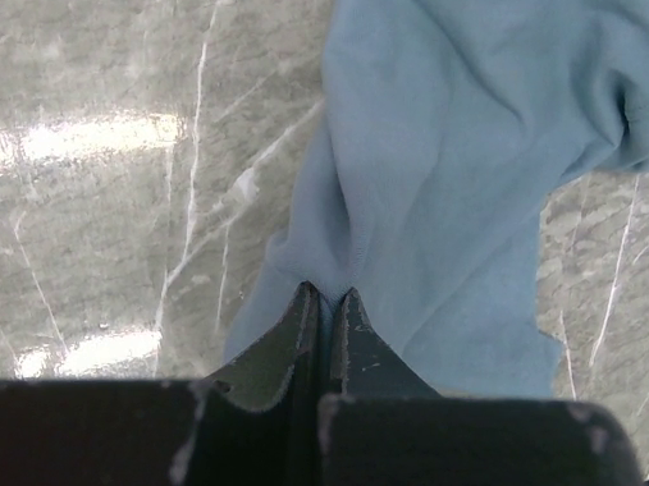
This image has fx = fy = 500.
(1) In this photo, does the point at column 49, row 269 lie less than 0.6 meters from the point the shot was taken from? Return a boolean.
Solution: True
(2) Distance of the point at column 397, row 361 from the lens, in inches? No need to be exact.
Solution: 4 inches.
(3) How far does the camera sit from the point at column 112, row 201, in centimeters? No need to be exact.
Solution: 26 centimeters.
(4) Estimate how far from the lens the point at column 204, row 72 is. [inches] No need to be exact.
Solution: 10 inches.
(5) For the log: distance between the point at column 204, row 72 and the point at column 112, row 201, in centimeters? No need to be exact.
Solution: 8 centimeters.
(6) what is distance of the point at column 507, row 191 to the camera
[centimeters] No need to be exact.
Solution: 28 centimeters.
